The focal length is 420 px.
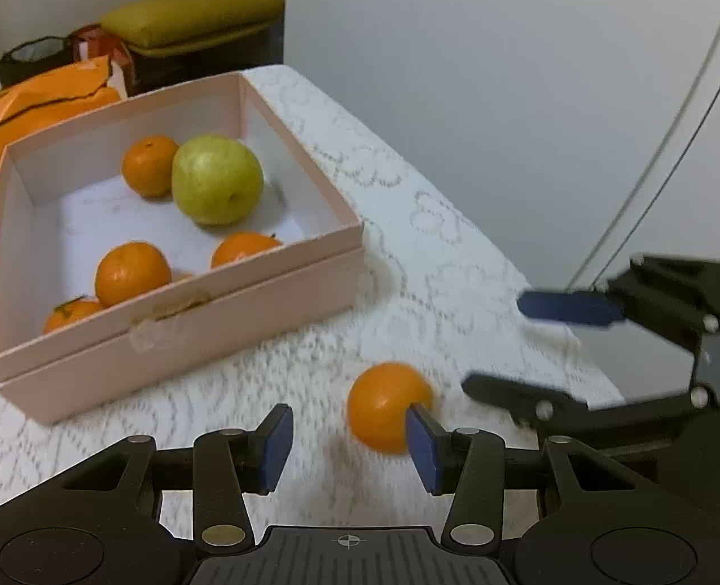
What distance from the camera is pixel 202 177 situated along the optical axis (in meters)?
0.231

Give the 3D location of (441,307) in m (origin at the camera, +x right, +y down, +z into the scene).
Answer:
(0.049, 0.009, 0.253)

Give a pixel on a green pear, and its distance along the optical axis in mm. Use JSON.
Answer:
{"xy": [217, 180], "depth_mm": 234}

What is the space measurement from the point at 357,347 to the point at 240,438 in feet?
0.441

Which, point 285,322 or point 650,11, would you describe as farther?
point 650,11

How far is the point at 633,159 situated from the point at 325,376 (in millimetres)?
386

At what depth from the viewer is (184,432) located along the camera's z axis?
0.187 m

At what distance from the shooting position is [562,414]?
132 mm

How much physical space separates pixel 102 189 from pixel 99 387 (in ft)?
0.598

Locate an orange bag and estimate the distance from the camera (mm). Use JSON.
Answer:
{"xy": [42, 107], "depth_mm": 249}

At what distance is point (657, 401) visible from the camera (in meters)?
0.115

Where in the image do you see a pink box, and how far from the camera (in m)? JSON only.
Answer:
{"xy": [188, 310], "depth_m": 0.172}

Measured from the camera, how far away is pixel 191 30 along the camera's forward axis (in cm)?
109.7

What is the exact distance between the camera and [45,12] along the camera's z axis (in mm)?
999

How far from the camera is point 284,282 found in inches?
7.61

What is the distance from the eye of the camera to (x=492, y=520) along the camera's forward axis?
0.207 ft

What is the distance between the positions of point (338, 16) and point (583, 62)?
1.598ft

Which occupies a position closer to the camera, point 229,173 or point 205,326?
point 205,326

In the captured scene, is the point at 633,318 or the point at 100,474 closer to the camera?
the point at 100,474

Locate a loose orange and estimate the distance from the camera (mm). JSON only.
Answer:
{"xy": [387, 405], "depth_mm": 178}

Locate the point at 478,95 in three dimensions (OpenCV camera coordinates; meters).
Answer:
(0.159, -0.265, 0.507)
